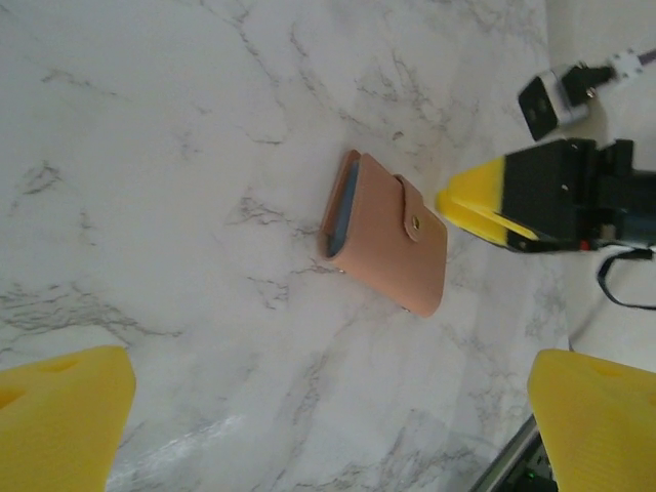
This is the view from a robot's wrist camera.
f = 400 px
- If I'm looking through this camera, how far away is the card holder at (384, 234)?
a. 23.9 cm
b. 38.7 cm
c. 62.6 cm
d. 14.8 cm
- a. 23.9 cm
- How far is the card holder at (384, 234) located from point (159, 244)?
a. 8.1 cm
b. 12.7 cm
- b. 12.7 cm
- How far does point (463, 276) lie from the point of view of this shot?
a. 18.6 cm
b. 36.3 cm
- b. 36.3 cm
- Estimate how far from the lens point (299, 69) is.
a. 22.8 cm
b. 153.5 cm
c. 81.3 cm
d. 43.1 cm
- a. 22.8 cm
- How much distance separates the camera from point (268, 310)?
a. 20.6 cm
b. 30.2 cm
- a. 20.6 cm
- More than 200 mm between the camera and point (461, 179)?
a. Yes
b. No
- a. Yes
